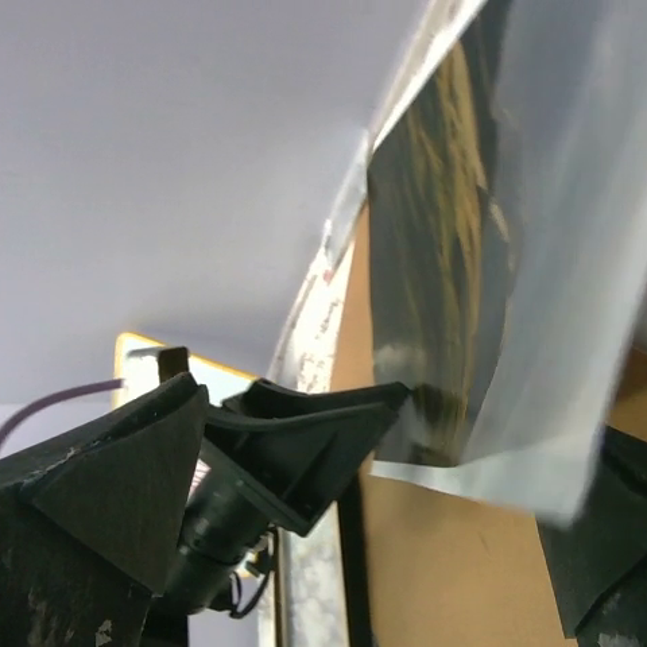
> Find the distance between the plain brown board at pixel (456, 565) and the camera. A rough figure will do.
It's about 31 cm away.
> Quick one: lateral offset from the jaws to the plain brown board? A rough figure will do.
5 cm right, roughly.
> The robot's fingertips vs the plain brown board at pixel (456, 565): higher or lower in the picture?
The robot's fingertips are higher in the picture.
